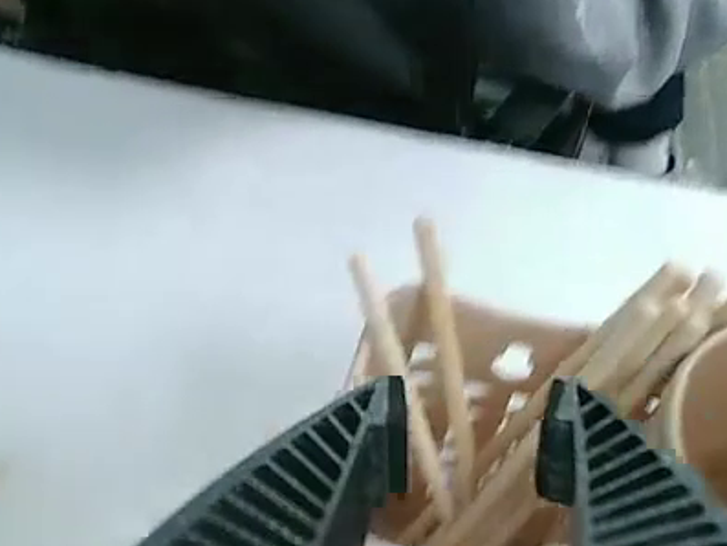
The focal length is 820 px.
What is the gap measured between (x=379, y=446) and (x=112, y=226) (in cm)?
34.8

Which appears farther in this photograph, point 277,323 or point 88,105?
point 88,105

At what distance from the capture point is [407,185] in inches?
18.91

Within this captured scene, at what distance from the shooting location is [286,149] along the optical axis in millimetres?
494

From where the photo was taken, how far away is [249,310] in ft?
1.361

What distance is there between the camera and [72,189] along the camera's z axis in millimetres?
461

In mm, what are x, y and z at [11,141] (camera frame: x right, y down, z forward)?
(-192, -72, 482)

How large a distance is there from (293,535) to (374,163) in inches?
15.93

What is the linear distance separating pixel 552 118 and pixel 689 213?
21.5cm

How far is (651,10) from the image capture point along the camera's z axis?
657mm

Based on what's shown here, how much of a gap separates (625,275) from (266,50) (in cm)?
32.6

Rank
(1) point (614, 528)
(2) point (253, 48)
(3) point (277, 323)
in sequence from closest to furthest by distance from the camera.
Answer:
(1) point (614, 528), (3) point (277, 323), (2) point (253, 48)

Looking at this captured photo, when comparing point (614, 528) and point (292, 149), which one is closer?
point (614, 528)

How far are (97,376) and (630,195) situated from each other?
31.2 cm

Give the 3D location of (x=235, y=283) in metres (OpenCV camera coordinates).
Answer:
(-0.064, 0.005, 0.426)

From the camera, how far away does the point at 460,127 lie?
0.593 metres

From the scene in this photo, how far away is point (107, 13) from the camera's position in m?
0.692

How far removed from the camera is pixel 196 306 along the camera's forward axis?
415 millimetres

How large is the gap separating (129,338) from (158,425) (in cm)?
5.1

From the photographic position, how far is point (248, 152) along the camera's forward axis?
0.489 m

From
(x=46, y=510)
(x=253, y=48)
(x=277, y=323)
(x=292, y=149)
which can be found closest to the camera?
(x=46, y=510)

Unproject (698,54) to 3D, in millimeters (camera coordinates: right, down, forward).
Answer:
(296, -194, 706)

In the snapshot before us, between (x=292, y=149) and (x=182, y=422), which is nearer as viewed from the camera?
(x=182, y=422)
